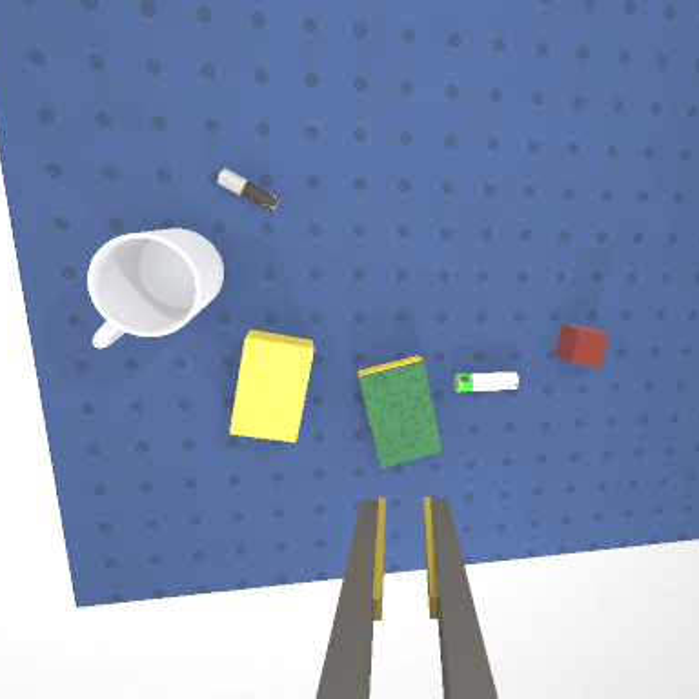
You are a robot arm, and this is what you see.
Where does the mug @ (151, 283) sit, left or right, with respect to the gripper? left
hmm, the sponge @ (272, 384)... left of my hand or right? left
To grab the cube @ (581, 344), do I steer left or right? right
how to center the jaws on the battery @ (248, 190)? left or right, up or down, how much left: 0.130 m, up: 0.088 m
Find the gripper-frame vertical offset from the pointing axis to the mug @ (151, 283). up: 0.011 m
